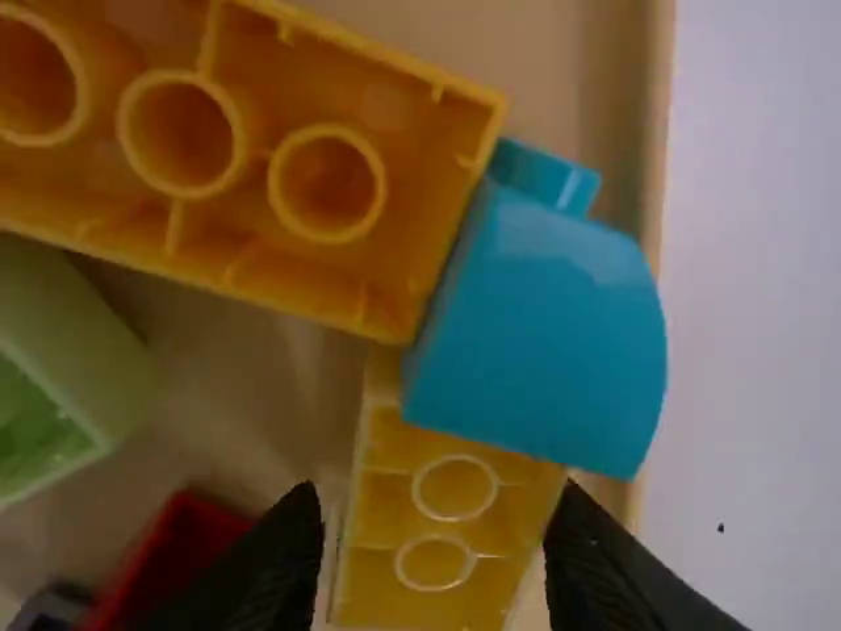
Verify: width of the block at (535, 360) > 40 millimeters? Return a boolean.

False

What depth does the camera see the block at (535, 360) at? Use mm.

About 59 millimeters.

